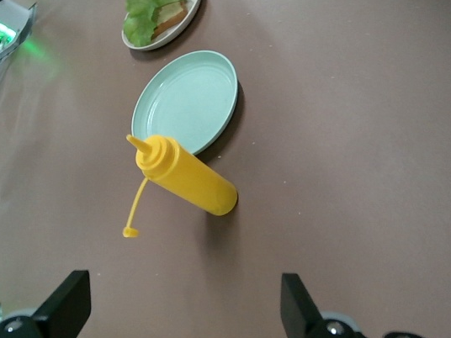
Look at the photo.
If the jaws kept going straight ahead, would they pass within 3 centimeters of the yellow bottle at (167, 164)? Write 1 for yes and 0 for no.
0
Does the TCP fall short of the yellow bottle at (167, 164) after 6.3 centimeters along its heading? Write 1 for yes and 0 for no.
1
